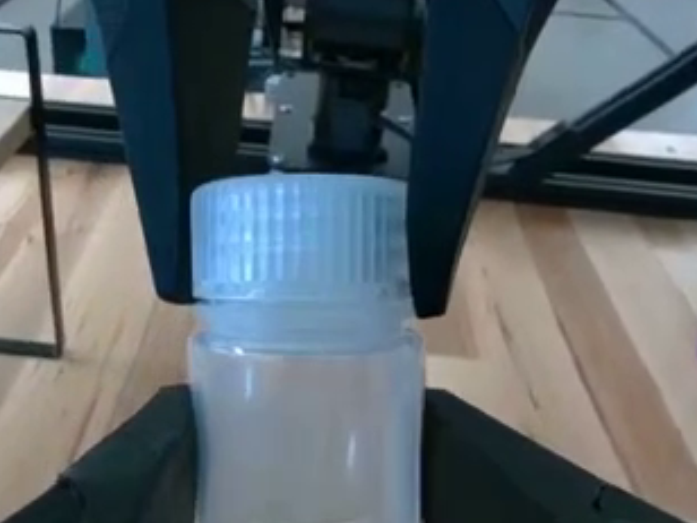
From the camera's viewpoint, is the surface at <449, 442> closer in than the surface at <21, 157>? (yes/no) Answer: yes
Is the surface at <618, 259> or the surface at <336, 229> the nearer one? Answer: the surface at <336, 229>
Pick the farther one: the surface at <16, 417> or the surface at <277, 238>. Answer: the surface at <16, 417>
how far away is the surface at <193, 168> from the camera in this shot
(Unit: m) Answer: 0.107 m
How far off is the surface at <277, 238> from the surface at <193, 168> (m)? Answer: 0.022 m
